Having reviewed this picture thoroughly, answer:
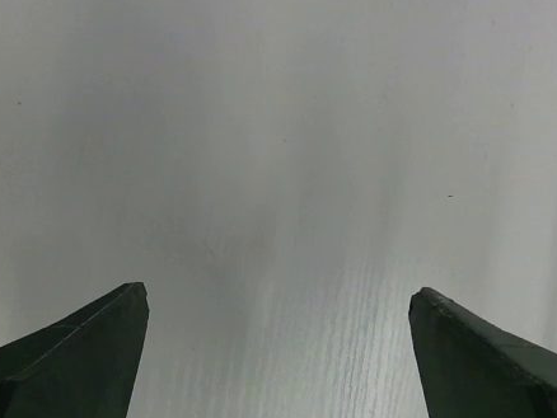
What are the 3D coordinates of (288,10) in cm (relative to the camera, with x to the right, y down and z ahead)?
(0.4, -8.1, 20.8)

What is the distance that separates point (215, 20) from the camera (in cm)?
20.1

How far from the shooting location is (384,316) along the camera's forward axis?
212 mm

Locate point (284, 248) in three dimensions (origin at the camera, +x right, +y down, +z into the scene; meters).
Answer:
(0.002, 0.016, 0.203)

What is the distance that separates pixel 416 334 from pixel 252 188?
0.089 m

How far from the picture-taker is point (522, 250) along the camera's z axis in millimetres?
230

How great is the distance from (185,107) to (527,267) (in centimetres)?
17.0

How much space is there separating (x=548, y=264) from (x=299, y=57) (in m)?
0.151

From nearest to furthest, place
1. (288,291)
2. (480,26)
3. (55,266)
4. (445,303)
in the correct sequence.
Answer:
(445,303)
(55,266)
(288,291)
(480,26)

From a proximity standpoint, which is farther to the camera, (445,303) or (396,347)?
(396,347)

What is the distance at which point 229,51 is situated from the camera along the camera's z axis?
0.661 ft

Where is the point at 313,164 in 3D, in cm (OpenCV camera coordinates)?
(1.4, -1.8, 20.7)

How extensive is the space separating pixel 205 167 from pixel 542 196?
0.517 feet

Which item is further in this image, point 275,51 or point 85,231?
point 275,51

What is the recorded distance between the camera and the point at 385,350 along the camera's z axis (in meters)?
0.211

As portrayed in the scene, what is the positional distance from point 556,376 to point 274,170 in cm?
13.9

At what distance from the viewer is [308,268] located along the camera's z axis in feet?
0.672

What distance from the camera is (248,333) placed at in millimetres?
197

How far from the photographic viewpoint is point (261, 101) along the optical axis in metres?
0.203

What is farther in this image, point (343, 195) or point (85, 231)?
point (343, 195)

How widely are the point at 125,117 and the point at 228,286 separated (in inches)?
3.00

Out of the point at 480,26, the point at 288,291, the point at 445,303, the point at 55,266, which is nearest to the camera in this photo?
the point at 445,303

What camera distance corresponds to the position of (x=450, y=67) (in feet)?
0.739
